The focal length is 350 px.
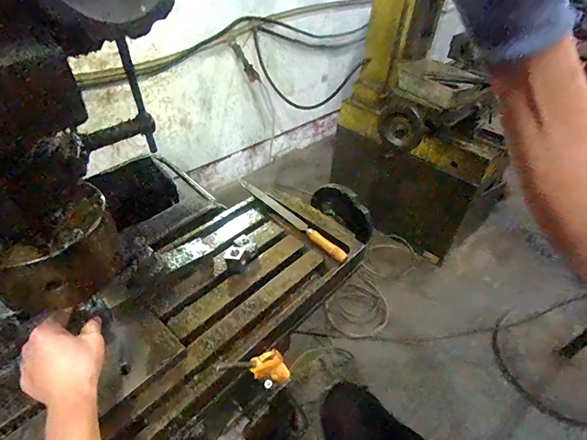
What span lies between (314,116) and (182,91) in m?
1.004

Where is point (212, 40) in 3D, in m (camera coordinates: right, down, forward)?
(-0.367, -0.816, 1.593)

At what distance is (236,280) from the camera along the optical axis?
54.4cm

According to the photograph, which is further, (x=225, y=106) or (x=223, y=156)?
(x=223, y=156)

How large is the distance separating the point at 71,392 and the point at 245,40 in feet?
5.694

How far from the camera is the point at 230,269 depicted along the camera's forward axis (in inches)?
21.40

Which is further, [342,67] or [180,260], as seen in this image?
[342,67]

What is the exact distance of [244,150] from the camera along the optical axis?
2.100 meters

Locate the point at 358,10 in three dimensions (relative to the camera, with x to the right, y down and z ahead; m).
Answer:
(0.362, -1.165, 1.952)

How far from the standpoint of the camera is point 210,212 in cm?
65.2

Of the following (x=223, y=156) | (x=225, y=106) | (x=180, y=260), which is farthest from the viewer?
(x=223, y=156)

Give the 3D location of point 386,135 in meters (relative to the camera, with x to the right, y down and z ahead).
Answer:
(0.318, -0.288, 1.203)

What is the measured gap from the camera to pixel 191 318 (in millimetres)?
485

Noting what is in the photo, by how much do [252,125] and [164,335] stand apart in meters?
1.706

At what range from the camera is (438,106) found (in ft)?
3.733

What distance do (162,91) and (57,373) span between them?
147.7 centimetres

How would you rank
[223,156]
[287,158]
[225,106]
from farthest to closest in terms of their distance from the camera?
[287,158] > [223,156] > [225,106]

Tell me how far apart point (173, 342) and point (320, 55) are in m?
2.177

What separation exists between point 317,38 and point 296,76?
0.312 m

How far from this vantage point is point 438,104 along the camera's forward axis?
113.2 cm

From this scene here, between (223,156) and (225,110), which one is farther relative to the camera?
(223,156)

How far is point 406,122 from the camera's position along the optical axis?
1.127 meters

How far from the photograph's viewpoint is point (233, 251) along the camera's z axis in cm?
54.6
